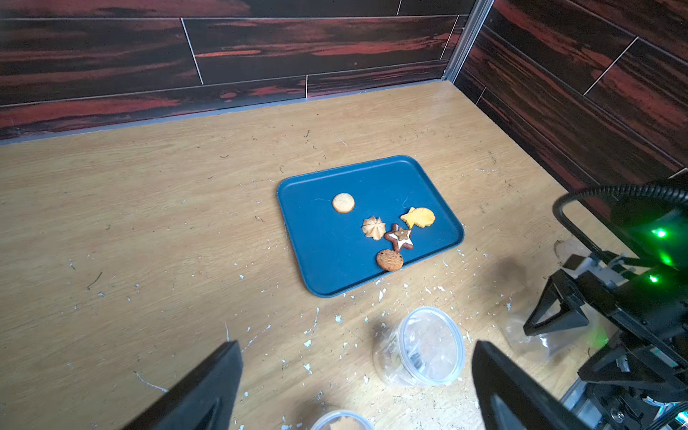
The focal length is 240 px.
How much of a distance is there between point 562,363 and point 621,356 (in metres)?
0.101

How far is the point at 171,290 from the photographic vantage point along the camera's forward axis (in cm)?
32.0

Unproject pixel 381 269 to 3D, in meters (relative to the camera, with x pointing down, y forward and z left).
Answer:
(0.079, 0.389, -0.047)

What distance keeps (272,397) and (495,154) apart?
0.671m

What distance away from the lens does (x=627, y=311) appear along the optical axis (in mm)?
253

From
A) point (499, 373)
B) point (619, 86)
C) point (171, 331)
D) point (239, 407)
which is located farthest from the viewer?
point (619, 86)

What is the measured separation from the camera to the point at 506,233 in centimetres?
48.4

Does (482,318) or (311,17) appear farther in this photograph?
(311,17)

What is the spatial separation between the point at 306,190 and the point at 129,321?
29.3 centimetres

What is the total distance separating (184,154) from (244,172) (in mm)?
114

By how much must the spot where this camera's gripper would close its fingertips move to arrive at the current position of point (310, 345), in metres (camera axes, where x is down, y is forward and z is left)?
(0.107, 0.221, 0.055)

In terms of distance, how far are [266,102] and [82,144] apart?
334 millimetres

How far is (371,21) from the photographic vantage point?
1.813 feet

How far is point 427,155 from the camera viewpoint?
1.866 feet

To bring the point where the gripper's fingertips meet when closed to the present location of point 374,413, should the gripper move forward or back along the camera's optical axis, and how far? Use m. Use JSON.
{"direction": "forward", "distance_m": 0.195}

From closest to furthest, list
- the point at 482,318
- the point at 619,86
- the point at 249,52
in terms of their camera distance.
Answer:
the point at 482,318
the point at 249,52
the point at 619,86

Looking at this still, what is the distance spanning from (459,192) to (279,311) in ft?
1.376

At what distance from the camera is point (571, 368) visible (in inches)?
14.27

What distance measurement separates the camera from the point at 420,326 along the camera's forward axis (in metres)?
0.242

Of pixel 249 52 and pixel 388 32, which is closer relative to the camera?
pixel 249 52

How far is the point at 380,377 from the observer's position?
30.5 centimetres

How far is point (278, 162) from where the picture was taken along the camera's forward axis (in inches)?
18.63

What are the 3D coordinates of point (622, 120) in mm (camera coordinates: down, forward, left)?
(-197, 519, -583)

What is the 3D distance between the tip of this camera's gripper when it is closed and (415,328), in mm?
167

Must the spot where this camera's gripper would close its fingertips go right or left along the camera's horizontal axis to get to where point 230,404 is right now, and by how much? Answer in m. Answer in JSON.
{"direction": "left", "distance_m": 0.044}

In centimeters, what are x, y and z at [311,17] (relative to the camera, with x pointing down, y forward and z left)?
(-37.6, 48.2, 8.2)
